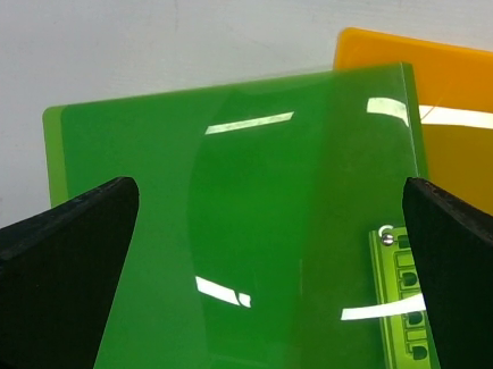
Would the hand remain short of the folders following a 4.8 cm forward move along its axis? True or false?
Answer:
True
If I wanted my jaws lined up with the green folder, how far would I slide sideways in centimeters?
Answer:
left: 1.0
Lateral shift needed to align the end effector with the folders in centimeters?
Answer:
left: 1.8
